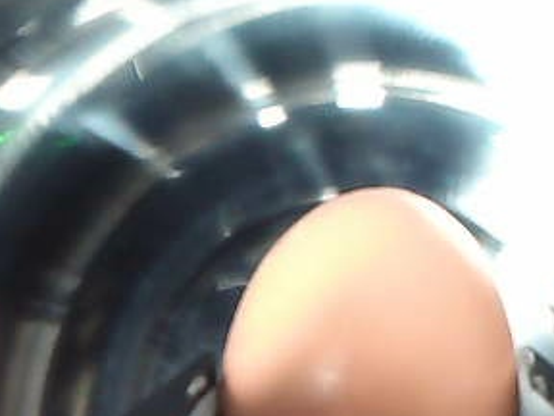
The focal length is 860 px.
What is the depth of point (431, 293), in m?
0.114
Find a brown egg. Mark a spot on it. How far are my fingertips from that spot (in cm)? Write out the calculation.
Where the fingertips would meet: at (368, 374), depth ≈ 13.4 cm
Brown egg: at (368, 378), depth ≈ 10.7 cm
Forward = object depth − fingertip depth = 10.7 − 13.4 = -2.7 cm
Right of the fingertips ≈ 0.0 cm
Down from the fingertips ≈ -0.5 cm
Distance = √(forward² + right² + down²) = √((-2.7)² + 0.0² + (-0.5)²) = 2.7 cm
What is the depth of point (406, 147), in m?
0.247
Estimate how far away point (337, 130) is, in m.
0.244
